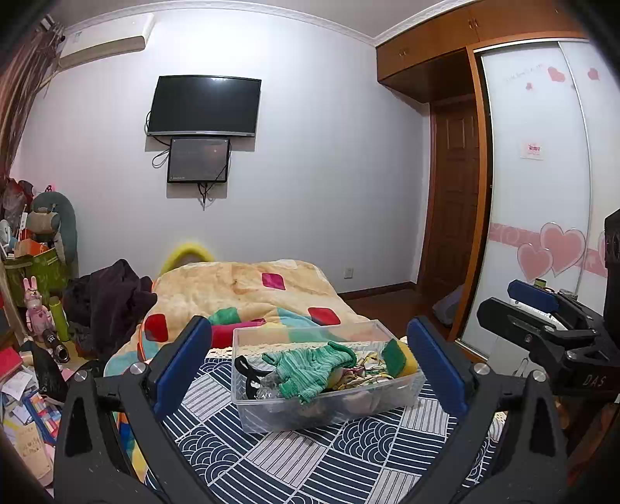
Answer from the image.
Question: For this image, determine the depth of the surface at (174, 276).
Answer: The distance from the camera to the surface at (174, 276) is 0.785 metres.

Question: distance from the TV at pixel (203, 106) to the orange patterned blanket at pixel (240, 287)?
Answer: Measured point to point, the TV at pixel (203, 106) and the orange patterned blanket at pixel (240, 287) are 1.195 metres apart.

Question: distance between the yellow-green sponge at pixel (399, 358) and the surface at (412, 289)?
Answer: The yellow-green sponge at pixel (399, 358) and the surface at (412, 289) are 2.373 metres apart.

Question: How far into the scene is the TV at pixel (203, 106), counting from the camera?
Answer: The picture puts the TV at pixel (203, 106) at a depth of 1.197 metres.

